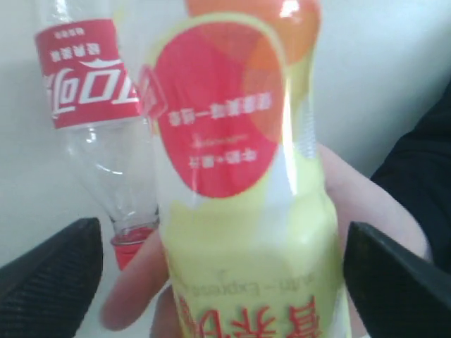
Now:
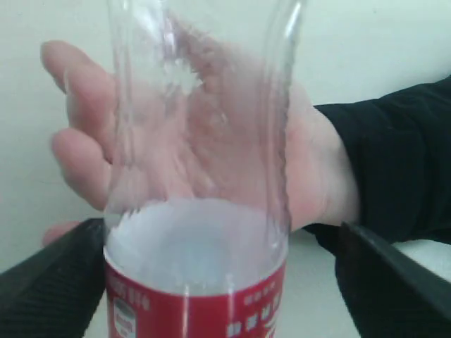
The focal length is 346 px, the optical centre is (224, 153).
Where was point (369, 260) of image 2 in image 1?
on the gripper
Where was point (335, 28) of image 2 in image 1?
out of view
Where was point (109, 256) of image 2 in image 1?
moved
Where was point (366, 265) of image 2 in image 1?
on the gripper
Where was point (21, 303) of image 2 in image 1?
on the gripper
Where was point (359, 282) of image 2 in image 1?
on the gripper
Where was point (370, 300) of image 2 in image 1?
on the gripper
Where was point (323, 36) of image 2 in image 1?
out of view
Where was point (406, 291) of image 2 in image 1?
on the gripper
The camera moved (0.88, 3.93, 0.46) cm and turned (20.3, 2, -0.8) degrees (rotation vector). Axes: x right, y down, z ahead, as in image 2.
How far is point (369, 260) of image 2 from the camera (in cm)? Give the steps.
Same point in image 1: it moves with the camera, so can't triangulate
Depth ≈ 9.8 cm
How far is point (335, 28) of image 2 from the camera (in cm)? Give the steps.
Same point in image 1: out of view, so can't triangulate
Depth ≈ 33.1 cm
